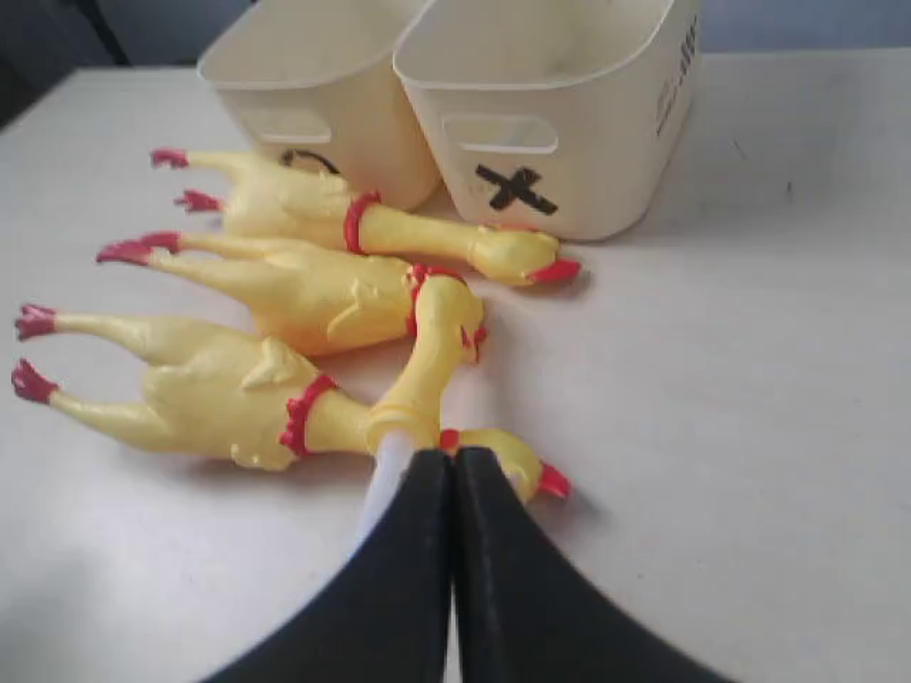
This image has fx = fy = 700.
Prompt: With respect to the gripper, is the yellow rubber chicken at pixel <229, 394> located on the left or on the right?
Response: Left

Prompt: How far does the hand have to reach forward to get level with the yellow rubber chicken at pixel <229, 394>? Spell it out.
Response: Twenty-eight centimetres

